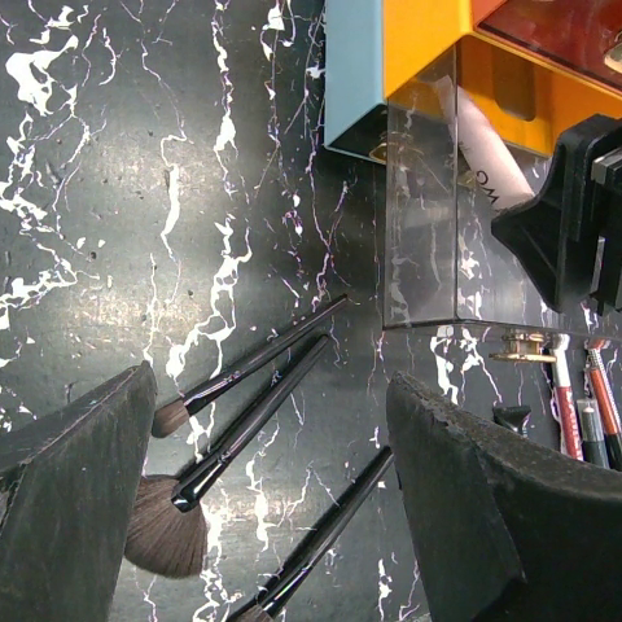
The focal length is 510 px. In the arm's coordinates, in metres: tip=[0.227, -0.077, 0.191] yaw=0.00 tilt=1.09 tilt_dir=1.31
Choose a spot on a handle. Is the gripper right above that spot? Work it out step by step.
Handle: pixel (195, 482)
Going straight down, the gripper lands at: (140, 385)
Gap right in the image ≈ 0.033 m
Gap up in the image ≈ -0.057 m
Image right, in the arm's axes = (cos(yaw), sin(yaw)) = (cos(0.00), sin(0.00)) = (1.000, 0.000)
Image up, in the arm's axes = (-sin(yaw), cos(yaw)) = (0.000, 1.000)
Move = gap right × image right + gap up × image up = 0.033 × (1.000, 0.000) + (-0.057) × (0.000, 1.000) = (0.033, -0.057) m
New position = tip + move = (0.227, -0.077) + (0.033, -0.057) = (0.260, -0.134) m
Distance to move = √(0.033² + (-0.057)²) = 0.066 m
Lined up (within 0.02 m)? 0.066 ≥ 0.02, so no
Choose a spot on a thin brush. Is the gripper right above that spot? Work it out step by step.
Thin brush: pixel (169, 530)
Going straight down, the gripper lands at: (140, 385)
Gap right in the image ≈ 0.018 m
Gap up in the image ≈ -0.083 m
Image right, in the arm's axes = (cos(yaw), sin(yaw)) = (cos(0.00), sin(0.00)) = (1.000, 0.000)
Image up, in the arm's axes = (-sin(yaw), cos(yaw)) = (0.000, 1.000)
Move = gap right × image right + gap up × image up = 0.018 × (1.000, 0.000) + (-0.083) × (0.000, 1.000) = (0.018, -0.083) m
New position = tip + move = (0.227, -0.077) + (0.018, -0.083) = (0.245, -0.160) m
Distance to move = √(0.018² + (-0.083)²) = 0.085 m
Lined up (within 0.02 m)? 0.085 ≥ 0.02, so no
